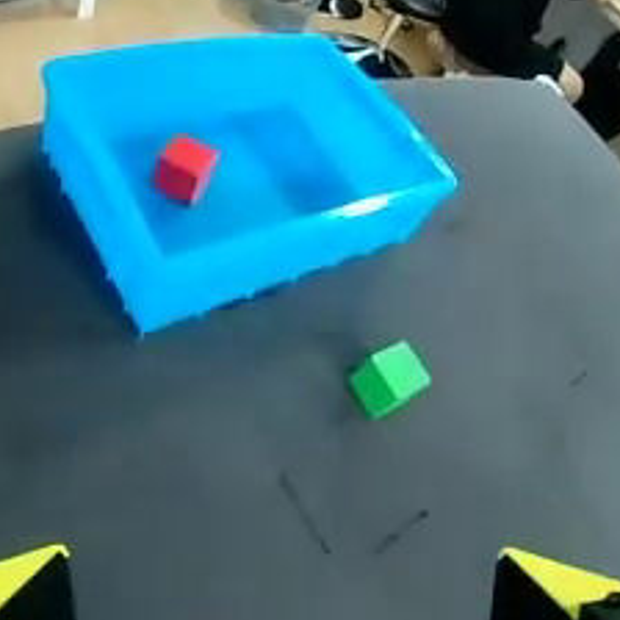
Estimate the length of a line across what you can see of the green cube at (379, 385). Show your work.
True span ≈ 4.3 cm
Endpoints: (357, 402), (417, 357)
Span in the image = √((417 − 357)² + (402 − 357)²) = 75 px
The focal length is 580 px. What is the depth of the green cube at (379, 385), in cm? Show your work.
Depth = focal length × true span / span in the image = 580 × 4.3 / 75 = 33.3 cm
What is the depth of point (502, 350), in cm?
40.5
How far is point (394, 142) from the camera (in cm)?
38.7
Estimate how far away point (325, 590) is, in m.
0.277
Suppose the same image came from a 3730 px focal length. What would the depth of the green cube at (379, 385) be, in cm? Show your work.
Depth = focal length × true span / span in the image = 3730 × 4.3 / 75 = 213.9 cm
